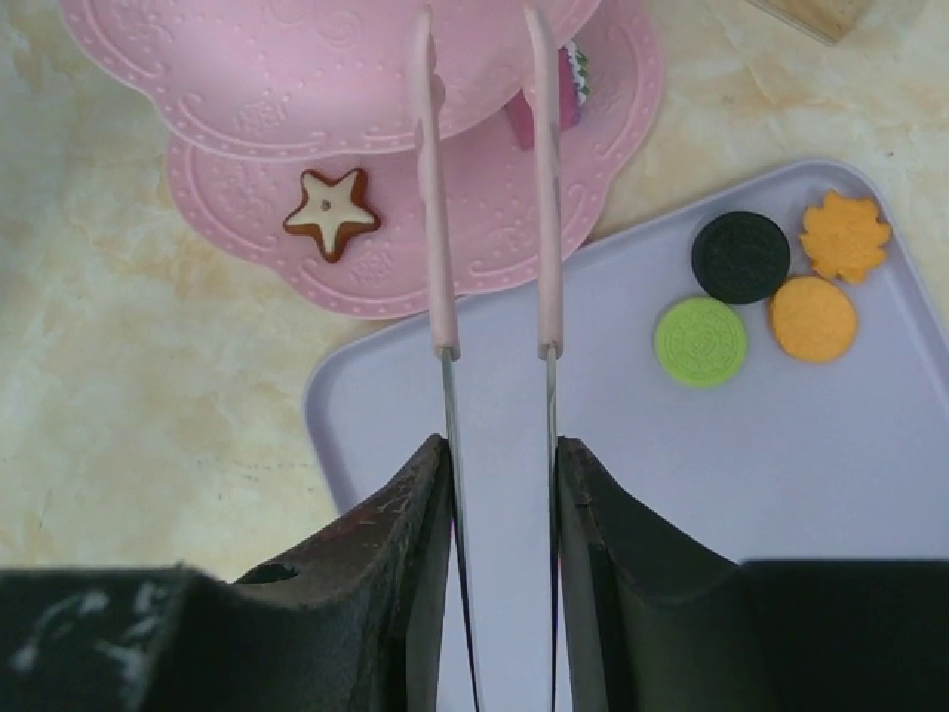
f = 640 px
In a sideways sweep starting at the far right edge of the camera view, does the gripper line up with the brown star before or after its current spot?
After.
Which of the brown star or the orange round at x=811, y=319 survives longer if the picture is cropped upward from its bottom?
The brown star.
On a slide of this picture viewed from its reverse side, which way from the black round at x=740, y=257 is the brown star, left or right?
Right.
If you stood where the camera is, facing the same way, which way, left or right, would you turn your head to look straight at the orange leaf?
Right.
